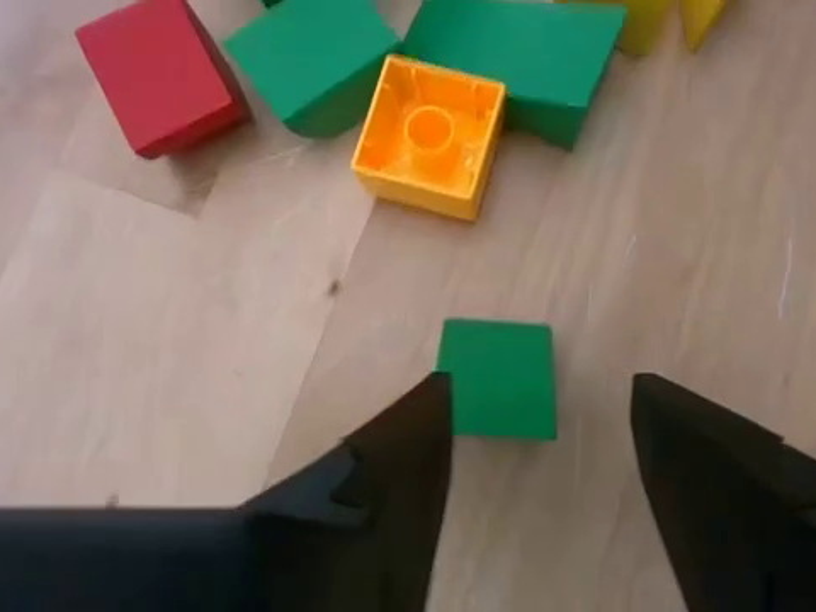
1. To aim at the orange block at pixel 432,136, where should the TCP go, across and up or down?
Translate 26 mm left and 49 mm up.
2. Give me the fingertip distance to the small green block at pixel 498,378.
Around 25 mm to the small green block at pixel 498,378.
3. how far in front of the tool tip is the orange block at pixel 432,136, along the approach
56 mm ahead.
